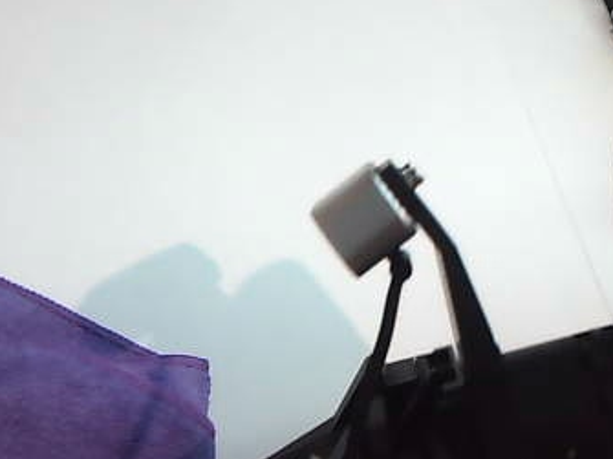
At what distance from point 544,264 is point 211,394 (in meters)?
0.28

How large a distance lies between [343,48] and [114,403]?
0.920 ft

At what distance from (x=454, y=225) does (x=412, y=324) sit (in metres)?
0.09

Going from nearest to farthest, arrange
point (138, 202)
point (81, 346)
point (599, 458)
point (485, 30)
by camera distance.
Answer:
point (599, 458)
point (81, 346)
point (138, 202)
point (485, 30)

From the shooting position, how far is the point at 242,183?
1.406 feet

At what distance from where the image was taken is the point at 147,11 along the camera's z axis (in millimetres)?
442

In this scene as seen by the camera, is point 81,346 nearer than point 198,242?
Yes

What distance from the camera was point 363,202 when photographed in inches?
9.85

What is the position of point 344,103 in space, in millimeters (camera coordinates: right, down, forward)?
(23, -77, 506)

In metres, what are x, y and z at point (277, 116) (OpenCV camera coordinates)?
(-0.016, -0.063, 0.465)

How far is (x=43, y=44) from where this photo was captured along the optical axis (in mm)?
394

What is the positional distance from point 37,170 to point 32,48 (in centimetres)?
6.4

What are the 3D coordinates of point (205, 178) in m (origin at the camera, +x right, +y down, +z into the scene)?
(-0.049, -0.025, 0.416)

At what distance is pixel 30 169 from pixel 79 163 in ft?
0.07

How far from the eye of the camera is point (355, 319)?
0.43 meters

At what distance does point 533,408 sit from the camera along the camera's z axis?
0.800 ft

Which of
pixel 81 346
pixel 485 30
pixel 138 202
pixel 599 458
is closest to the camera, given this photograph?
pixel 599 458

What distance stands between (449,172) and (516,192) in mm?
69

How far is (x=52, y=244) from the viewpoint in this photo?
1.165 feet

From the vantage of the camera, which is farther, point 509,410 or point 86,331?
point 86,331

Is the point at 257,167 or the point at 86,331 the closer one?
the point at 86,331

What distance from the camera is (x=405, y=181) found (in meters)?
0.25

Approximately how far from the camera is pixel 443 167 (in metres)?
0.54
